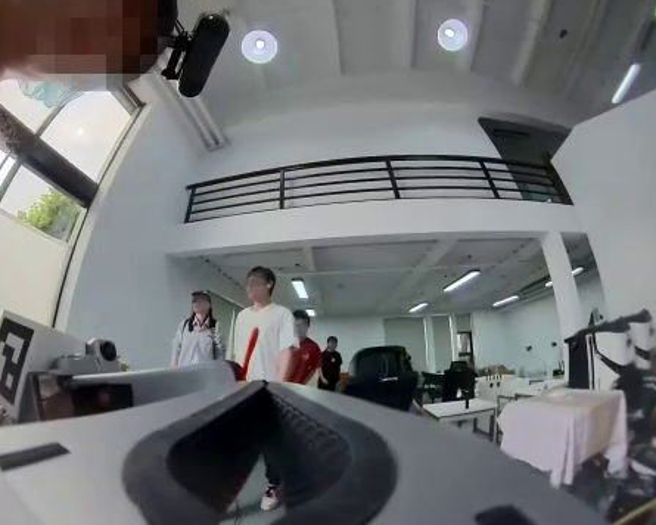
- Tell me the distance from the viewpoint to the spot at 447,279. Use a full sentence.
- Seen from the camera, the spot at 447,279 lies at a depth of 4.80 m.
- Straight-line distance, the spot at 386,400 to the spot at 127,289? Use a full sentence.
- The 3D distance between the spot at 386,400 and the spot at 127,289 comes to 2.65 m.
- Is it more than 4 m from the camera to the spot at 130,155?
- Nope.
- How far away from the viewer does the spot at 118,236 sit? Use a full sentence.
- The range from the camera to the spot at 118,236 is 1.75 m.
- Depth estimate for the spot at 273,179, please. Use a full sentence.
- Along the camera's viewing axis, the spot at 273,179 is 3.11 m out.
- Who is nearer to the camera, the spot at 128,314 or the spot at 386,400? Use a full sentence.
- Of the spot at 128,314 and the spot at 386,400, the camera is closer to the spot at 386,400.
- Estimate, in the real 3D scene, the distance from the spot at 130,155 to the spot at 447,279. Use a full sentence.
- distance from the spot at 130,155 to the spot at 447,279 is roughly 5.97 m
